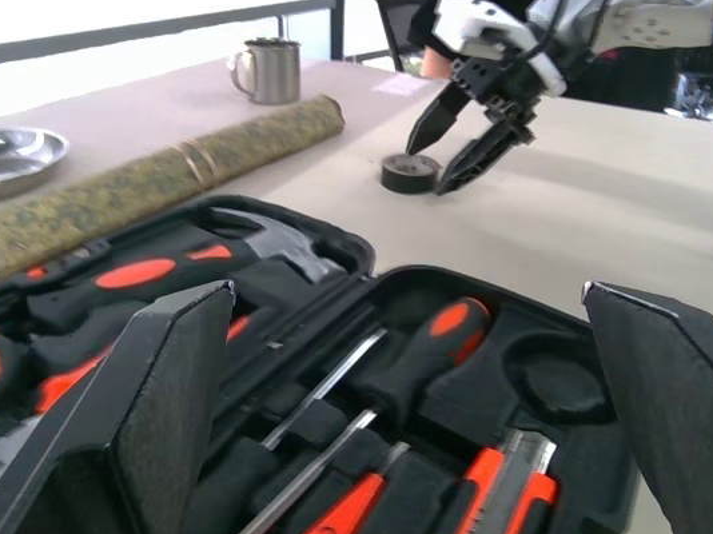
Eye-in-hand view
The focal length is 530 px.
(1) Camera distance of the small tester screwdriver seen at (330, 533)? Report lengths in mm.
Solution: Around 166 mm
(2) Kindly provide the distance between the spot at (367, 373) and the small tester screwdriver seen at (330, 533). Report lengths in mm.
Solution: Around 75 mm
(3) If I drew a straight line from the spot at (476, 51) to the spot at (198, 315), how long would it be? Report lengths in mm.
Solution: Around 330 mm
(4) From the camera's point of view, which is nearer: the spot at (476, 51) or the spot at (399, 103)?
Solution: The spot at (476, 51)
